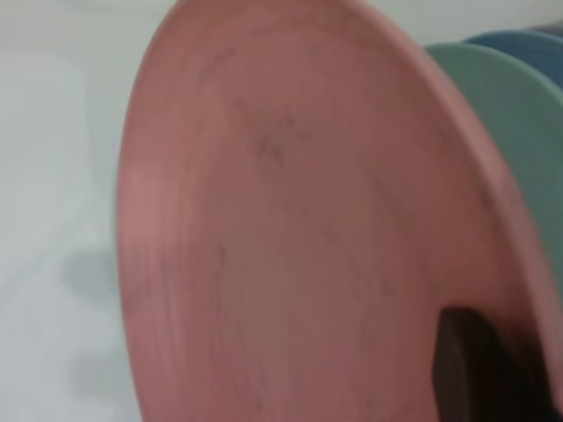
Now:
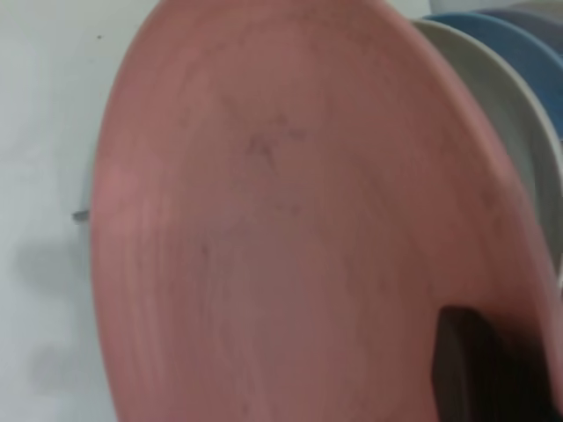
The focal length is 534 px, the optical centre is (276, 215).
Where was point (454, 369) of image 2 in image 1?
on the gripper
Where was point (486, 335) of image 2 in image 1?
on the gripper
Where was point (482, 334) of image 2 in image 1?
on the gripper
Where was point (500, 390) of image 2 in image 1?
on the gripper
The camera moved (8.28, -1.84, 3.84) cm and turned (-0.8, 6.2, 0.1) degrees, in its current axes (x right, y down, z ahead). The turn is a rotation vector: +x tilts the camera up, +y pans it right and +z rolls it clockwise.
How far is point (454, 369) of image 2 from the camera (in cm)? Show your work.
In image 1: it moves with the camera, so can't triangulate
Depth ≈ 10.2 cm
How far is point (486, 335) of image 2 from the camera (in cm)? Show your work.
In image 1: it moves with the camera, so can't triangulate
Depth ≈ 11.1 cm
